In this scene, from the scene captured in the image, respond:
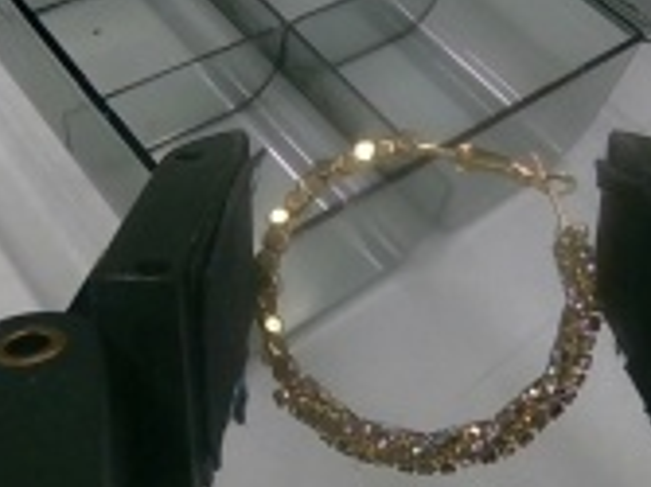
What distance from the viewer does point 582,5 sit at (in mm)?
207

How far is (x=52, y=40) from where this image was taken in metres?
0.17

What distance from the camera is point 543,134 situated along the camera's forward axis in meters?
0.20

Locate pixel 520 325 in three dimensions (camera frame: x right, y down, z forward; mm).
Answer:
(46, 19, 201)

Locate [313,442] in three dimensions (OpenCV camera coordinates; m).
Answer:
(-0.002, 0.040, 0.178)

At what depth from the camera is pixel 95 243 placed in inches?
7.73

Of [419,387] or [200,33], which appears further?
[200,33]

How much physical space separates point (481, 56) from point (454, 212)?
6.0 centimetres

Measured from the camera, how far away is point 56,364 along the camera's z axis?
69mm

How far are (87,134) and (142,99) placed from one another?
1.65 inches

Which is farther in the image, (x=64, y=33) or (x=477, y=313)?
(x=64, y=33)

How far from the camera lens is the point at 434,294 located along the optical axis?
7.95 inches

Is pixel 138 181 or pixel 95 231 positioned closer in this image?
pixel 138 181

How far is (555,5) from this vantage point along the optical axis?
8.42 inches

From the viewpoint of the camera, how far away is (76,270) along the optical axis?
0.19 metres

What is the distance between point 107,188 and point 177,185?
0.11 meters

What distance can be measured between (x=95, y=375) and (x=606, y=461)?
5.76 inches

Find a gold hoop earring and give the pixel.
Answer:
(426, 301)
